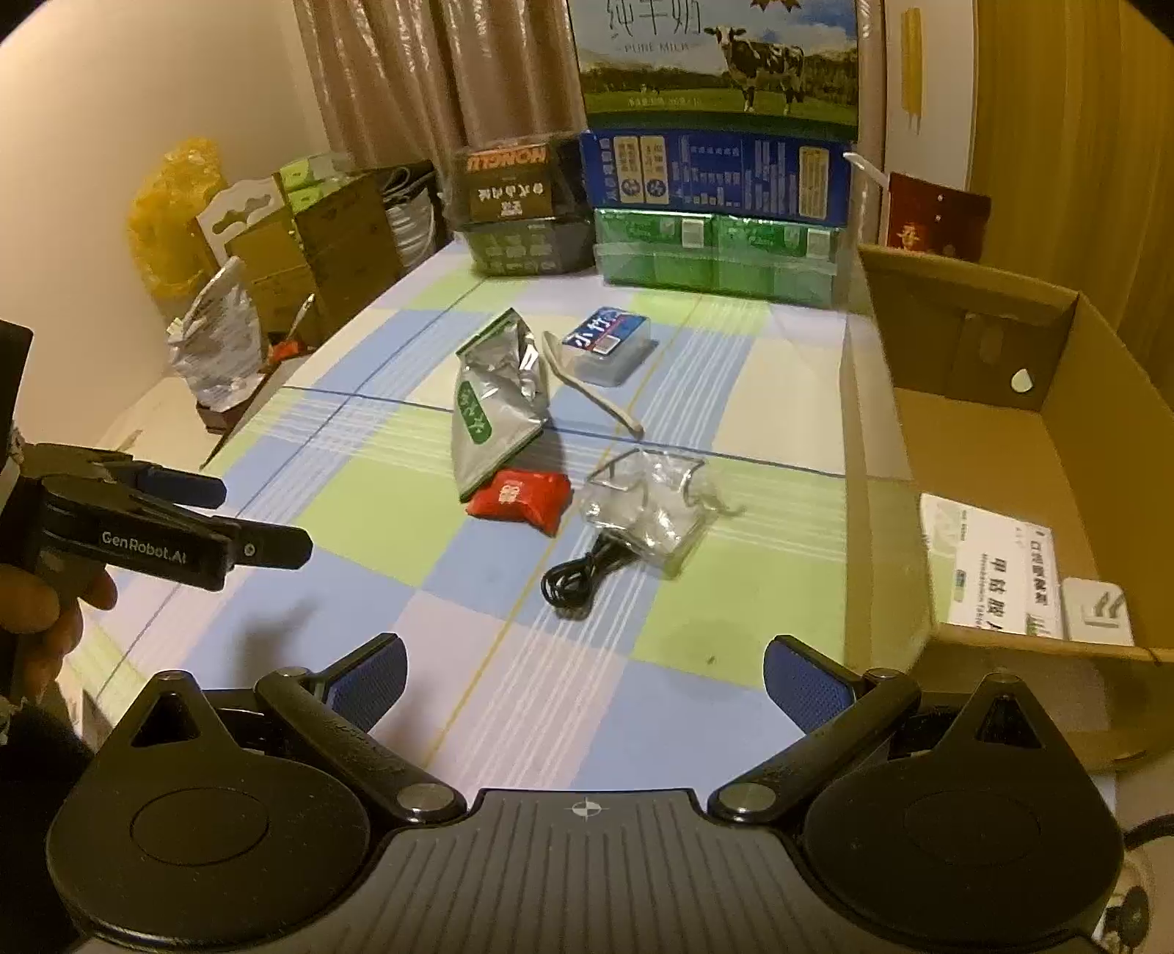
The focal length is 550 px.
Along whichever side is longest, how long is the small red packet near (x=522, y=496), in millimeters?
62
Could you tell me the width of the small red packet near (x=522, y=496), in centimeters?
3.6
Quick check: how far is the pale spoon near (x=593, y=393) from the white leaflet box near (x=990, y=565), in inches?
12.6
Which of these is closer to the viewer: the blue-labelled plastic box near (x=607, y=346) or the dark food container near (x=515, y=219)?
blue-labelled plastic box
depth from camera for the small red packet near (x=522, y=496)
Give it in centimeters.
35.9
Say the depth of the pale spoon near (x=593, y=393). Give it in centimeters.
44.3
